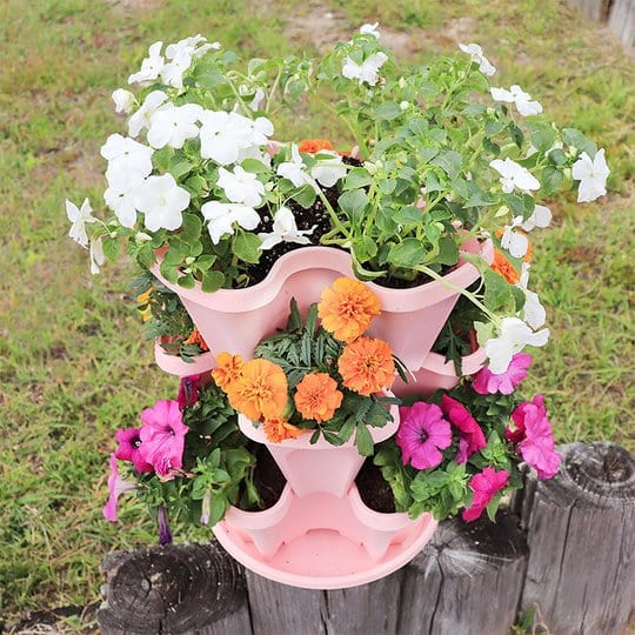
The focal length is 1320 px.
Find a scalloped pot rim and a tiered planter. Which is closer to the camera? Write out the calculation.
Scalloped pot rim: pixel (336, 265), depth ≈ 109.5 cm
Tiered planter: pixel (322, 468), depth ≈ 123.4 cm
Depths: 109.5 < 123.4
Closer: scalloped pot rim
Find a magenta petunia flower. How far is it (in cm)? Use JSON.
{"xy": [535, 438], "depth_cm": 125.5}
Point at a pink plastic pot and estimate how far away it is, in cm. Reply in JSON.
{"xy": [307, 286], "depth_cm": 111.9}
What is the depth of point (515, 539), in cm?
135.5
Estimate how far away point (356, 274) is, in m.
1.073
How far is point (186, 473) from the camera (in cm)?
122.7
